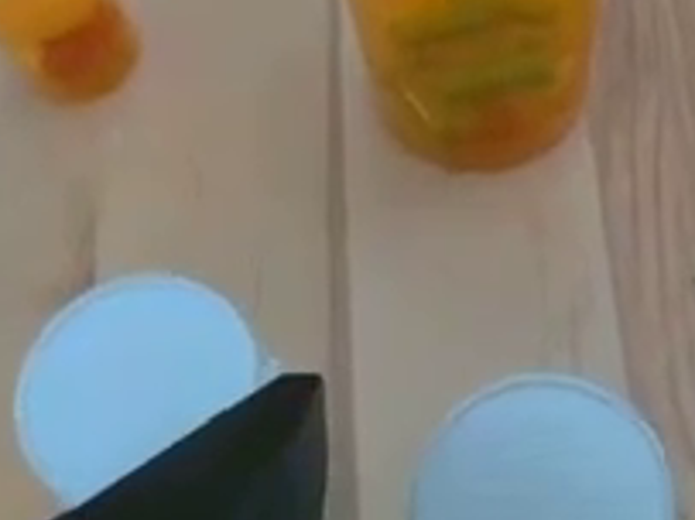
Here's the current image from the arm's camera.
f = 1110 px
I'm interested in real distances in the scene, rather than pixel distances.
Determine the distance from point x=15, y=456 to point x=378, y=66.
Around 86 millimetres.

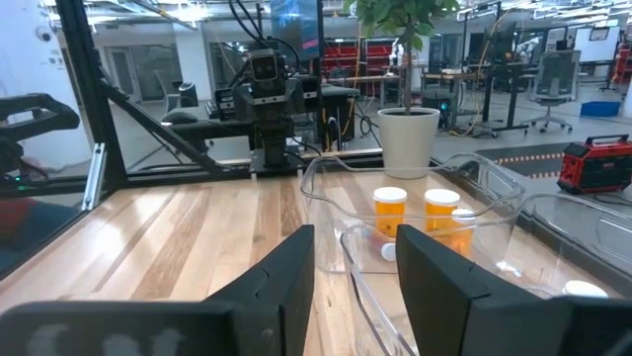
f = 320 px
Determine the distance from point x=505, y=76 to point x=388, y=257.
Around 4816 millimetres.

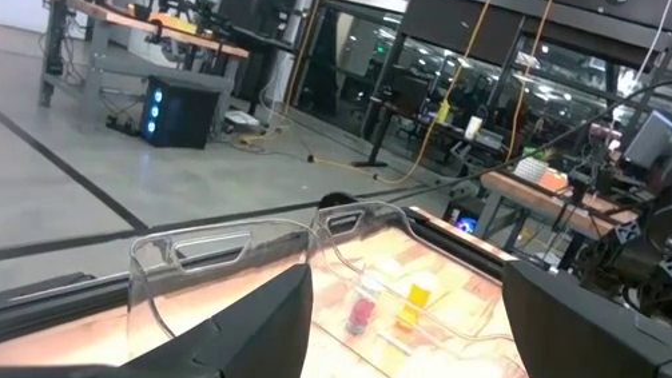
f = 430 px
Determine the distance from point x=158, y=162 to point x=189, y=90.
Around 576 millimetres.

